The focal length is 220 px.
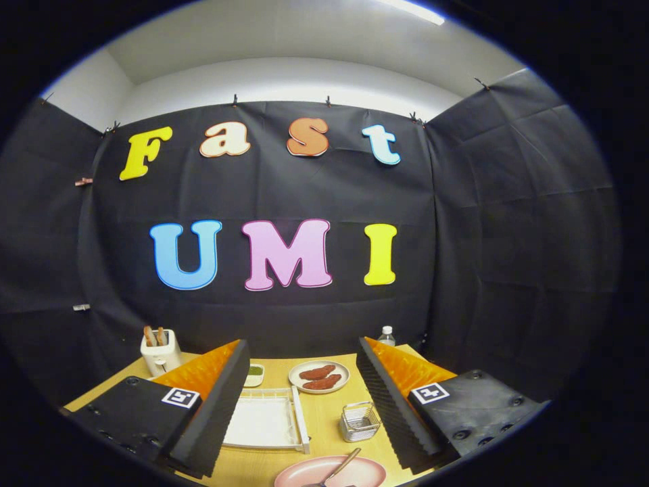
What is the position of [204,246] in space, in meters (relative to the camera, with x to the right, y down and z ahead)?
(-0.469, 0.010, 0.779)

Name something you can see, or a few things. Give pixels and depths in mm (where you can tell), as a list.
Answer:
- white plate (319, 375): 605 mm
- wooden table (326, 413): 420 mm
- white toaster (160, 351): 447 mm
- wire basket (359, 420)
- white dish rack (266, 420)
- pink plate (343, 477)

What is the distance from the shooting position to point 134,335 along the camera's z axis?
644 mm

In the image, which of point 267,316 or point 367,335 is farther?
point 367,335

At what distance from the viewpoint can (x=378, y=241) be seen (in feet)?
3.215

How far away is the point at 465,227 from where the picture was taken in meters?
0.904

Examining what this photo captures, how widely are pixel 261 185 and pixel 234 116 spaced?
0.484 meters

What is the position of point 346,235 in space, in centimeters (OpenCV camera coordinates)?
(9.4, -3.8, 94.2)

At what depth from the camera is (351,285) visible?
0.927 meters

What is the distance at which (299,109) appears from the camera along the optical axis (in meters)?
0.947

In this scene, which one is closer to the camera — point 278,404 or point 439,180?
point 278,404

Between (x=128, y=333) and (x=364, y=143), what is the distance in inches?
62.77

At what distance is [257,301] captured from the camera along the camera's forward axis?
819 mm

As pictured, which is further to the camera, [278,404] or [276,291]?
[276,291]

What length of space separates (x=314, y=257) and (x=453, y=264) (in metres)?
0.683

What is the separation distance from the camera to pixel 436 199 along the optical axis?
1086 mm

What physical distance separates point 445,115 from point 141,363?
2.042m

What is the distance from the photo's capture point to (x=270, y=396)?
0.484 m
